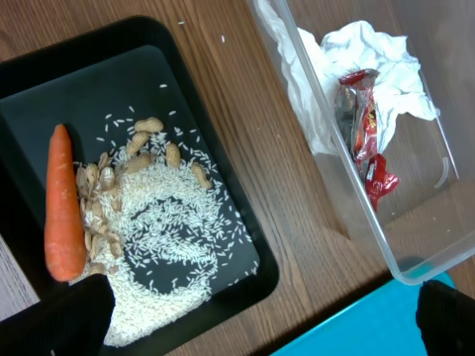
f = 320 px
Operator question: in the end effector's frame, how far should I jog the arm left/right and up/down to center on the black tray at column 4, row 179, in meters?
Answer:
left: 0.226; down: 0.048
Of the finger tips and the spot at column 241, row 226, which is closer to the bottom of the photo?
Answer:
the finger tips
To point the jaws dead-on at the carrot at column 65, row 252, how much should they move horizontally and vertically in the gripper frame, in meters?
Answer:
left: 0.169; down: 0.101
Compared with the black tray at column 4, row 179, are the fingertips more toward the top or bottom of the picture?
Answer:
bottom
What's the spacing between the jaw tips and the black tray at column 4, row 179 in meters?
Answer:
0.289
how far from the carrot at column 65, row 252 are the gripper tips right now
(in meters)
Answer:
0.243
